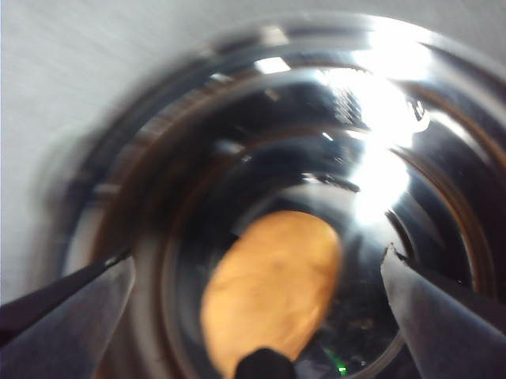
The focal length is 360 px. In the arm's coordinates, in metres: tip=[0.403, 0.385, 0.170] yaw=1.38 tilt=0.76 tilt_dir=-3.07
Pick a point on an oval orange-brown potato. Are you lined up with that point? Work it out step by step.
Oval orange-brown potato: pixel (273, 292)
Spot straight below the gripper: (277, 271)
Error right in the image ~ -0.002 m
Error up in the image ~ -0.010 m
Image right, in the arm's axes = (cos(yaw), sin(yaw)) = (cos(1.38), sin(1.38)) = (0.190, 0.982)
Image up, in the arm's axes = (-sin(yaw), cos(yaw)) = (-0.982, 0.190)
Move = error right * image right + error up * image up = -0.002 * (0.190, 0.982) + (-0.010) * (-0.982, 0.190) = (0.009, -0.004) m
Goal = tip + move = (0.403, 0.385) + (0.009, -0.004) = (0.412, 0.381) m
Length of the move = sqrt(0.009**2 + (-0.004)**2) = 0.010 m
Lined up (within 0.02 m)? 0.010 < 0.02, so yes
